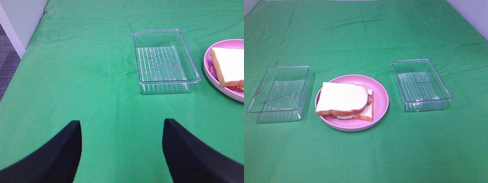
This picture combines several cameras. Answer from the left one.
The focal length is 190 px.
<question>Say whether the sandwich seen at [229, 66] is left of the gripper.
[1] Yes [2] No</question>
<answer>2</answer>
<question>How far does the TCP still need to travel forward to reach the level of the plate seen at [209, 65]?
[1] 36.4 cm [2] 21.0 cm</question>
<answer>1</answer>
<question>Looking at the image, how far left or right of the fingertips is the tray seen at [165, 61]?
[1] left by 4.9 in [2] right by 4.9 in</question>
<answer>2</answer>
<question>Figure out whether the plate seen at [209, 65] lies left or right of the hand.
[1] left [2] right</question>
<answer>2</answer>
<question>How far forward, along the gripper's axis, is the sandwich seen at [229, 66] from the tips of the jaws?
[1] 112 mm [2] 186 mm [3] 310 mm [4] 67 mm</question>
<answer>3</answer>
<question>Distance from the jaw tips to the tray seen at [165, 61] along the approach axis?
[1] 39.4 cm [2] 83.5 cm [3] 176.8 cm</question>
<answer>1</answer>
